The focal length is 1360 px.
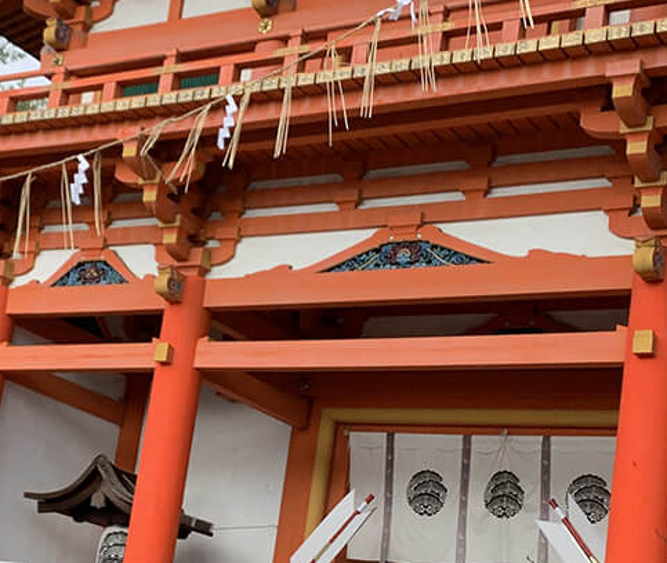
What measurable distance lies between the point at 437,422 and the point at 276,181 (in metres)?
2.11

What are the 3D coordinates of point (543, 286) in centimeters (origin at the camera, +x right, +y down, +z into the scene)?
(119, 2, 791)

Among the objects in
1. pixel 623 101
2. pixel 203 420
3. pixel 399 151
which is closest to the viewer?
pixel 623 101

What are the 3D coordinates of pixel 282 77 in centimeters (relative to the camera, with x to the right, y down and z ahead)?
(-30, -121, 803)

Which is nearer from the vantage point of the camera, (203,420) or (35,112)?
(35,112)

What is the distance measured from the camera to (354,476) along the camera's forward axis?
10124 mm

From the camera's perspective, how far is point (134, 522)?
8813 mm

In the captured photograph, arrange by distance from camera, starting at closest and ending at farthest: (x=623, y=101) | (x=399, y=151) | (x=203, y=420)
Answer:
(x=623, y=101) < (x=399, y=151) < (x=203, y=420)

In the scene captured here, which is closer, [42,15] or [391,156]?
[391,156]

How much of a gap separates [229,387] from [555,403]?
219cm

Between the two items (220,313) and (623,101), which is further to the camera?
(220,313)

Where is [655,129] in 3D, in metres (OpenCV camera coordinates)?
(1.71, -0.82, 7.36)

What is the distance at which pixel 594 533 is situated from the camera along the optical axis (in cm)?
851

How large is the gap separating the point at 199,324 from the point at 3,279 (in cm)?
176

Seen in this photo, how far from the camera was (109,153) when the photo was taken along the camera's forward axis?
29.7 ft

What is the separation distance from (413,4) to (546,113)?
1423 mm

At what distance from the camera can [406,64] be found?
7712 mm

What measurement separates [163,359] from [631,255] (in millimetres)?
3059

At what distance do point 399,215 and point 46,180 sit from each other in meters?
2.71

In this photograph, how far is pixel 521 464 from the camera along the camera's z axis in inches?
375

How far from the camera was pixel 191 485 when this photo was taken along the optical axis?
410 inches

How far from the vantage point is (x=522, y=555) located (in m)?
9.38

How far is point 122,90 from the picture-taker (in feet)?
31.4
